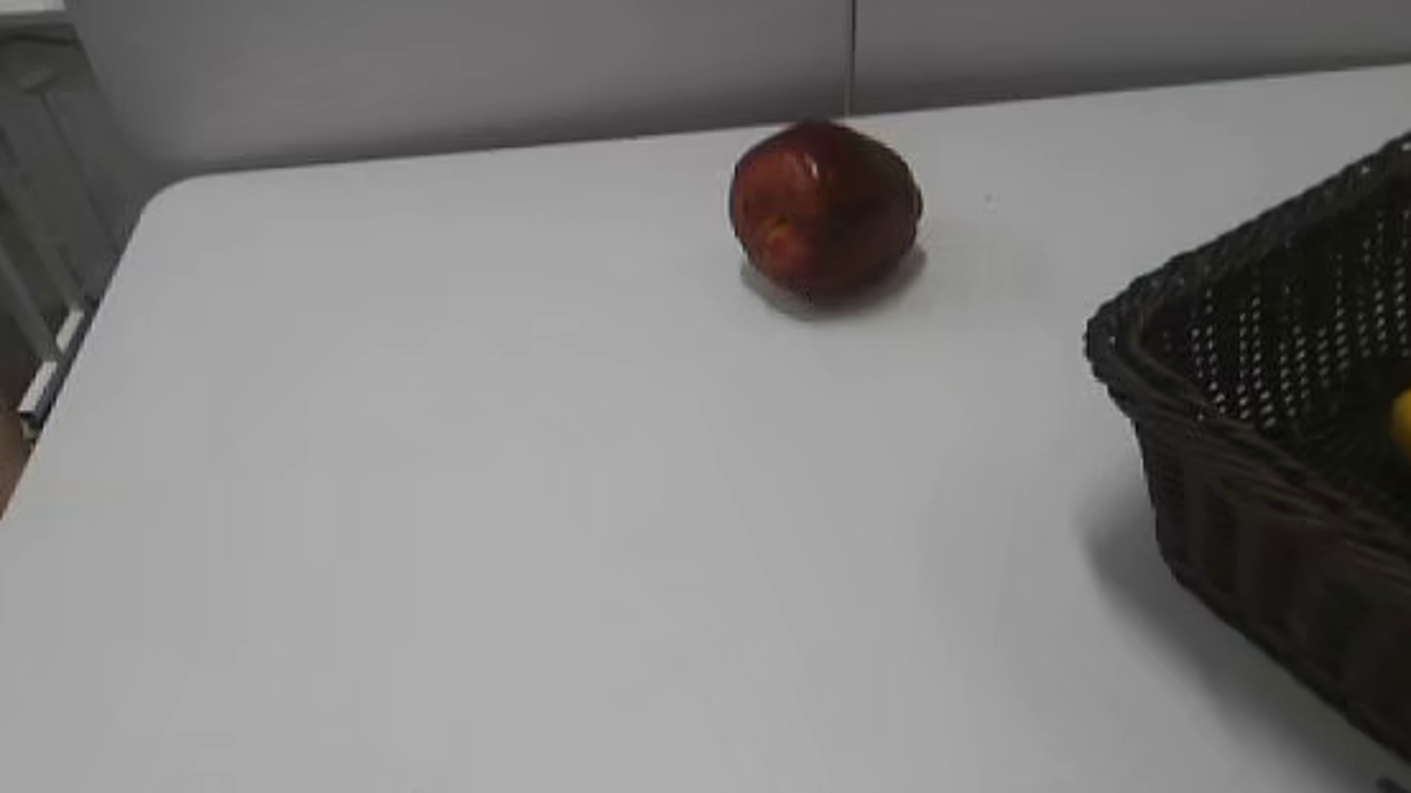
[request] From the camera's point of view, is the basket at x=1307, y=539 or the dark red apple at x=825, y=210 farther away?
[reply] The dark red apple
[request] Please work out how wide the dark red apple at x=825, y=210 is. Measure in mm.
[reply] ~83 mm
[request] Any idea how far the basket at x=1307, y=539 is from the dark red apple at x=825, y=210 (mm)?
[reply] ~282 mm
